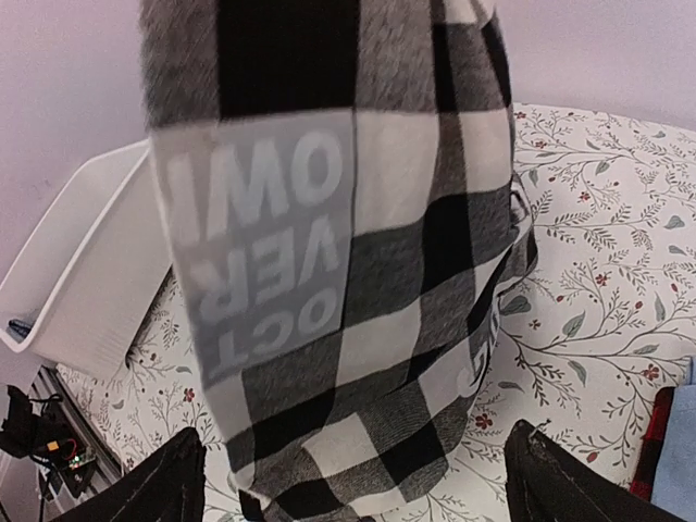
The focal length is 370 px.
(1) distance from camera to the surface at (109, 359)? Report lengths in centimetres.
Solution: 41.1 cm
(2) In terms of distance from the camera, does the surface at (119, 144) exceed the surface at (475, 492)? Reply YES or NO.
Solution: YES
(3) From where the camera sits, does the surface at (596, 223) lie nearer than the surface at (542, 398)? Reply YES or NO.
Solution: NO
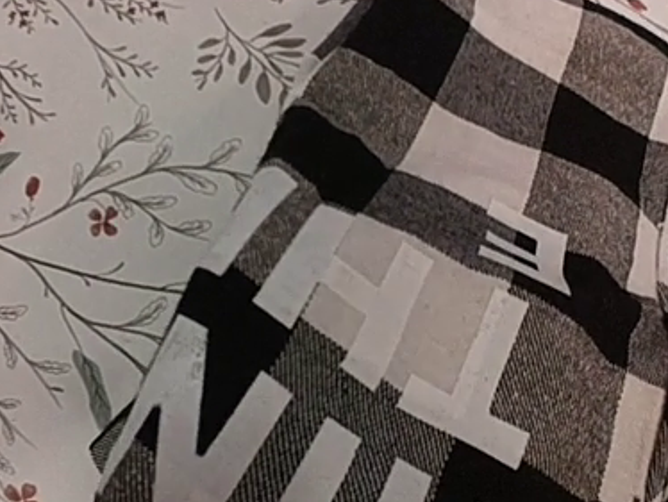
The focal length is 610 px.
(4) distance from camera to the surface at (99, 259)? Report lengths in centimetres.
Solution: 20.2 cm
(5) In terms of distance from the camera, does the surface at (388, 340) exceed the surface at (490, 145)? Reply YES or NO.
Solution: NO
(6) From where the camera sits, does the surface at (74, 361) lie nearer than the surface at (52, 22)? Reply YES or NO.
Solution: YES
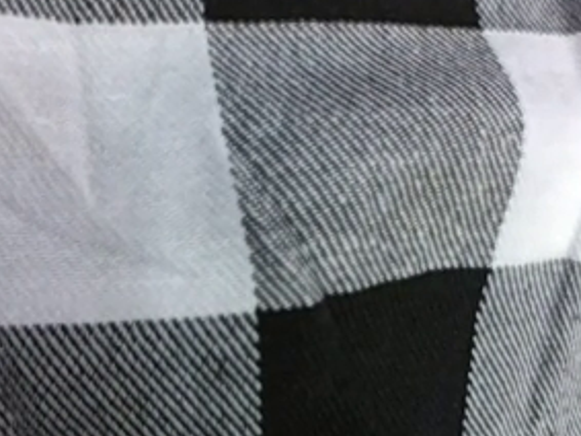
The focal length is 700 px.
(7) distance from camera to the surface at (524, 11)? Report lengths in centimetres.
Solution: 9.9 cm
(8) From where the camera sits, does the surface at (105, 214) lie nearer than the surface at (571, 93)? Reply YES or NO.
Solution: YES
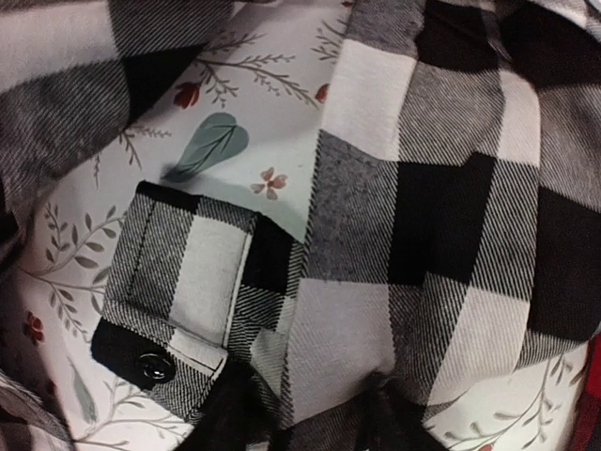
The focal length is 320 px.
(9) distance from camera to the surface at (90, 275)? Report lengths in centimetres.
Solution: 10.7 cm
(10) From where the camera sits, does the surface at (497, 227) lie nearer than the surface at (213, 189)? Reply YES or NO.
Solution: YES
